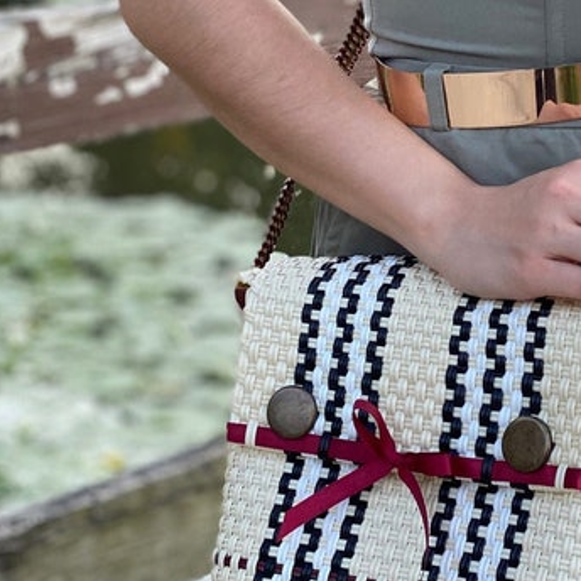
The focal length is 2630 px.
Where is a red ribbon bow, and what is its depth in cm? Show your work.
Pixel: (370, 470)
Opposite edges: (277, 531), (448, 455)
Size in the image = sqrt((448 - 277)**2 + (531 - 455)**2) = 187 px
Actual size ~ 10.4 cm
Distance = focal length * actual size / size in the image = 2630 * 10.4 / 187 = 146.3 cm
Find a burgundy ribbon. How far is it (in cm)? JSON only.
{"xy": [385, 463], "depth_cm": 146.8}
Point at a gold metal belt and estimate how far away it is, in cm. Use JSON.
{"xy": [570, 83], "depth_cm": 150.7}
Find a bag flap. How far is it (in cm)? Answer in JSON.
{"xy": [419, 367], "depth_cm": 147.3}
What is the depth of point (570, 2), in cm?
149.3
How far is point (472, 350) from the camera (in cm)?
146.1
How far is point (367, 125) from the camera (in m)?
1.48
